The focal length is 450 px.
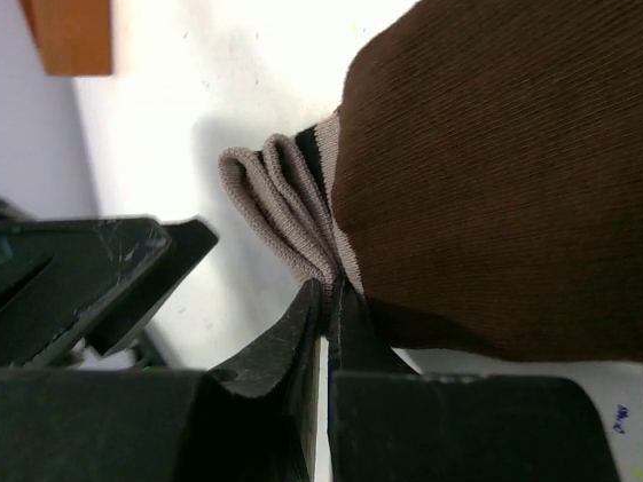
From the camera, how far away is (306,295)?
12.6cm

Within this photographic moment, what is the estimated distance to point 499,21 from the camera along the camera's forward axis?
8.2 cm

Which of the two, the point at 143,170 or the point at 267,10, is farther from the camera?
the point at 143,170

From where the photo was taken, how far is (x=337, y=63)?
13.6 cm

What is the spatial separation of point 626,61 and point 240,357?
83 millimetres

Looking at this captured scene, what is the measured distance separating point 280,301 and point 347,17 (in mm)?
124

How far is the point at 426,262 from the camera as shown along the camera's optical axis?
11.3 cm

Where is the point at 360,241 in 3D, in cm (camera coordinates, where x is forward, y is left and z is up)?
(12.8, -1.1, 0.0)

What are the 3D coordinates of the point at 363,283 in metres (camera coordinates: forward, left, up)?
(0.132, -0.013, -0.012)

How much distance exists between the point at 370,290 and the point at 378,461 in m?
0.101

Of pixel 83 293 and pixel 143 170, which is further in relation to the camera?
pixel 143 170

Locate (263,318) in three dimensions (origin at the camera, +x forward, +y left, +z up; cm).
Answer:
(22.9, 2.9, -3.9)

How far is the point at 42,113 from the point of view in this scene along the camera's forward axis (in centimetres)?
58.4

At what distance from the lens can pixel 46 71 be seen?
36.0cm

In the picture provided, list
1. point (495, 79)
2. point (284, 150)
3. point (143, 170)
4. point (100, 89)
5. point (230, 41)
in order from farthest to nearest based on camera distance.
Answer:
1. point (100, 89)
2. point (143, 170)
3. point (230, 41)
4. point (284, 150)
5. point (495, 79)

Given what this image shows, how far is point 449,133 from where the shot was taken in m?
0.097

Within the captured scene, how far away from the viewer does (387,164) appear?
0.365 ft

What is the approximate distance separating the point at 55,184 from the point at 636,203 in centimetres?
68.3

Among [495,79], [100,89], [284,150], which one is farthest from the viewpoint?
[100,89]

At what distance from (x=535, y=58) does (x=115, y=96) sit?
382 mm

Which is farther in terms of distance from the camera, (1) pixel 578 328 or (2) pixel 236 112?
(2) pixel 236 112

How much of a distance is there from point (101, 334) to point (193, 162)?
0.351ft

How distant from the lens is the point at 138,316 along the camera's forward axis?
206 mm
